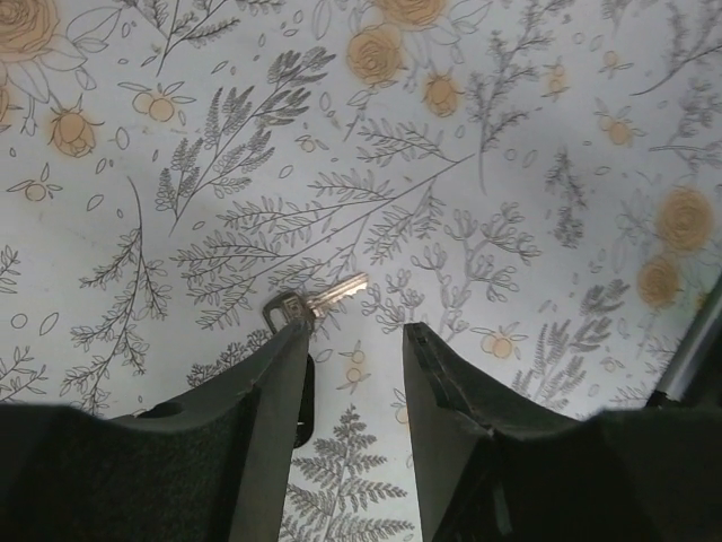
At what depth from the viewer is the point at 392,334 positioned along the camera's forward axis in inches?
8.59

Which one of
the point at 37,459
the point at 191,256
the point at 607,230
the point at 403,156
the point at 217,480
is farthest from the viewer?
the point at 607,230

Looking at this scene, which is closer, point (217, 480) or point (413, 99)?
point (217, 480)

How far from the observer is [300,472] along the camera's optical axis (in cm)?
20.9

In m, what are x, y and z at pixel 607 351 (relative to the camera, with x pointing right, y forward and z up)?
(0.137, 0.244, -0.042)

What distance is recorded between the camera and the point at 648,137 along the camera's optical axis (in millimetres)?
250

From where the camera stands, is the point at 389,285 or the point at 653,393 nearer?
the point at 389,285

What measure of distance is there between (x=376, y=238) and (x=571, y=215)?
111 mm

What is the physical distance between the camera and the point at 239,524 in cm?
7.6

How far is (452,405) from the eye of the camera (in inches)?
3.24

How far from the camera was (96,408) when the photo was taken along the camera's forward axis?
0.191m

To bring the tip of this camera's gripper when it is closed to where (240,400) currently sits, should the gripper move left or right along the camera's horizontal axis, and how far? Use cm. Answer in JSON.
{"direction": "left", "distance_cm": 1.9}

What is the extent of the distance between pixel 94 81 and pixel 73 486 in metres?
0.208

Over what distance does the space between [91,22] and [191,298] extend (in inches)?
5.09

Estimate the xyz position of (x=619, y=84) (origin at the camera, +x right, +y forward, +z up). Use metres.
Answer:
(0.146, 0.247, 0.110)

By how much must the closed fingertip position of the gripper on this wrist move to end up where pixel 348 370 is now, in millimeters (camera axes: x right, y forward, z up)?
(-4, 64, -27)

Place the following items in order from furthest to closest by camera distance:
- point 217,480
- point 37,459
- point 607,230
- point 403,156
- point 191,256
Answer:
point 607,230 > point 403,156 > point 191,256 > point 217,480 > point 37,459

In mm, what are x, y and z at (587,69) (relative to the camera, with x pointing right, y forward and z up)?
(125, 243, 116)

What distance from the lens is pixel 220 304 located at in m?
0.202

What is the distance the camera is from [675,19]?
25.5 centimetres

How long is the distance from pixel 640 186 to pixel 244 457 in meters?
0.262

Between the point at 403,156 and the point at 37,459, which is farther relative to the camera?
the point at 403,156

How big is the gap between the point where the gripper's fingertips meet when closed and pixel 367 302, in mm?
67

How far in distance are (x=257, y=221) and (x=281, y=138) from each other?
0.041 m

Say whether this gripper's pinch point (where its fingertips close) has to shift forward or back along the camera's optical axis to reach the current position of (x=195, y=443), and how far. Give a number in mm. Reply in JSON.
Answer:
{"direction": "back", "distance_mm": 94}

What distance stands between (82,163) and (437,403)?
18.6 cm

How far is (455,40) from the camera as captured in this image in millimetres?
226
